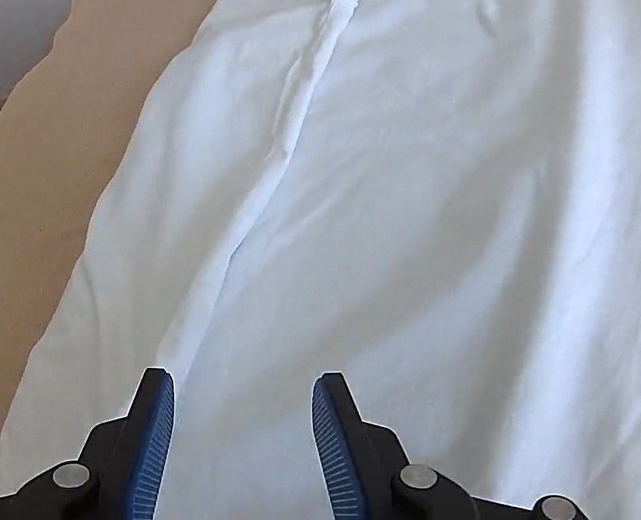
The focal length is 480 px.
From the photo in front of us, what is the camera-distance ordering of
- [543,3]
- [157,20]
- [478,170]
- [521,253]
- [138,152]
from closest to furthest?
[521,253] < [478,170] < [543,3] < [138,152] < [157,20]

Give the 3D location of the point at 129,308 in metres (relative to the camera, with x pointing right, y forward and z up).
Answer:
(-0.091, 0.216, -0.023)

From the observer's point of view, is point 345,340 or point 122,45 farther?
point 122,45

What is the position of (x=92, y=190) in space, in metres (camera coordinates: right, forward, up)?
(-0.142, 0.278, 0.044)

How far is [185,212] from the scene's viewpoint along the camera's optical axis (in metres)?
0.228

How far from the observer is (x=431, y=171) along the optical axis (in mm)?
191

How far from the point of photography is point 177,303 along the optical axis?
0.208 m

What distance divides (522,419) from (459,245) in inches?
2.62

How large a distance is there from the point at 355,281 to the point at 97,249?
146 millimetres

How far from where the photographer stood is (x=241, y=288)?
0.200 m

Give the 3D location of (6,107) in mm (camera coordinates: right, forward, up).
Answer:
(-302, 383, 154)

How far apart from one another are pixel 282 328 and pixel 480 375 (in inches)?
3.06

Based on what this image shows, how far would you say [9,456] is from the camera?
0.205 metres

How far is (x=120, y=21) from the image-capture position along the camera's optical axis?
0.365 metres

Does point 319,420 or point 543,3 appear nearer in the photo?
point 319,420

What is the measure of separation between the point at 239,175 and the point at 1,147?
280mm

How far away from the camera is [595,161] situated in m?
0.165

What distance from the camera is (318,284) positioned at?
0.619 feet

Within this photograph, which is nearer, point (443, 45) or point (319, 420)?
point (319, 420)

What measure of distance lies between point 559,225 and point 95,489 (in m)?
0.165

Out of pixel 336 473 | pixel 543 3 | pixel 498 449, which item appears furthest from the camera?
pixel 543 3

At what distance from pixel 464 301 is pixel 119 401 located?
15.2 cm

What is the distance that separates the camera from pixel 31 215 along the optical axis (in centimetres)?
29.4
